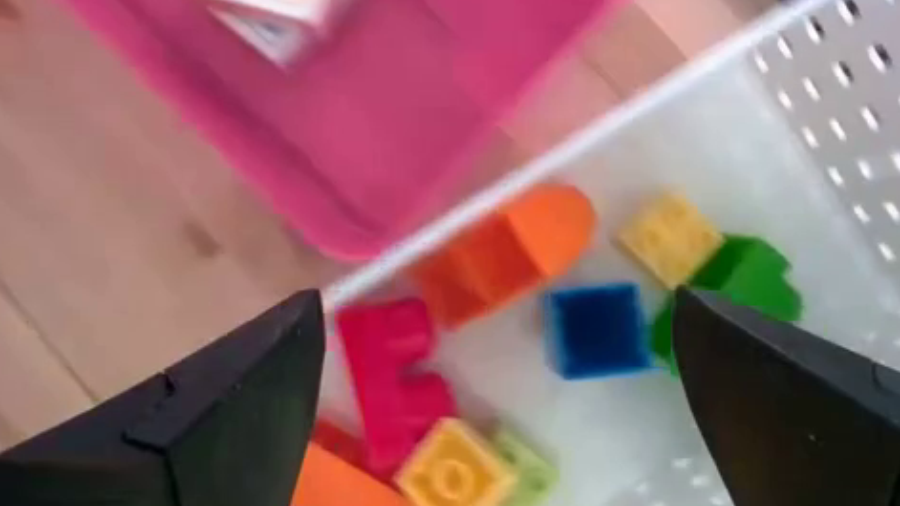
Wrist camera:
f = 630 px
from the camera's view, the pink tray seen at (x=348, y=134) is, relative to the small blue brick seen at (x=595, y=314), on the left.
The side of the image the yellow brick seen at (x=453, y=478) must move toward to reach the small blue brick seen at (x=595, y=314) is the right.
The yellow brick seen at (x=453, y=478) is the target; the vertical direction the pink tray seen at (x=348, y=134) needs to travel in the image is down.
